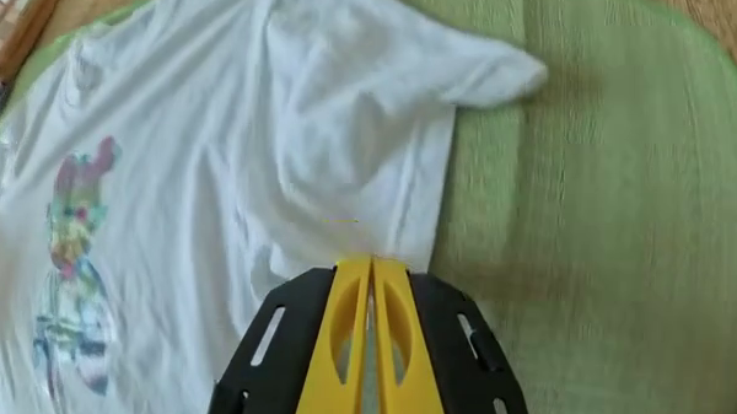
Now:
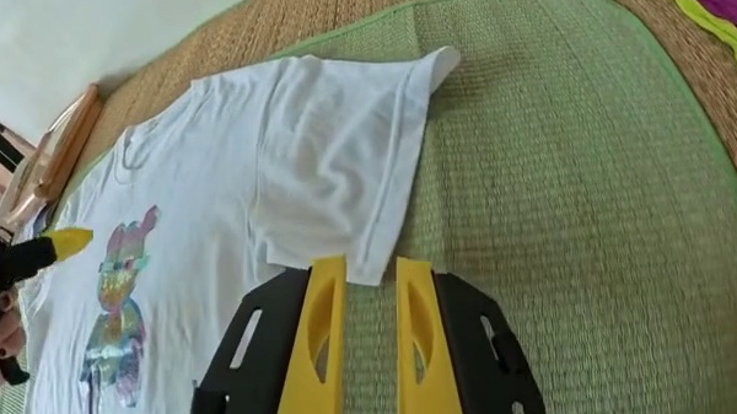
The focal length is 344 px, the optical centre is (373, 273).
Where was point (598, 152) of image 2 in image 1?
[674, 301]
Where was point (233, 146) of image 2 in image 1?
[233, 92]
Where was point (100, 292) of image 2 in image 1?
[49, 243]
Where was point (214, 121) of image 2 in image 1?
[211, 38]
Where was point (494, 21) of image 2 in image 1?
[622, 44]
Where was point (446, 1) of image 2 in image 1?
out of view
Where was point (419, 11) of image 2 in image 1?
out of view
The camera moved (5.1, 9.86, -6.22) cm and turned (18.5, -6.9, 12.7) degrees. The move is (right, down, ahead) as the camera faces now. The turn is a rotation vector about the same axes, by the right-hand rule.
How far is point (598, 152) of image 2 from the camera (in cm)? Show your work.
Match in image 1: (674, 301)
Lens distortion: too large to triangulate
Depth by eye ≈ 18.9 cm
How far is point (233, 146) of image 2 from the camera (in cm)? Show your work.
Match in image 1: (233, 92)
Lens distortion: too large to triangulate
Depth by eye ≈ 32.6 cm
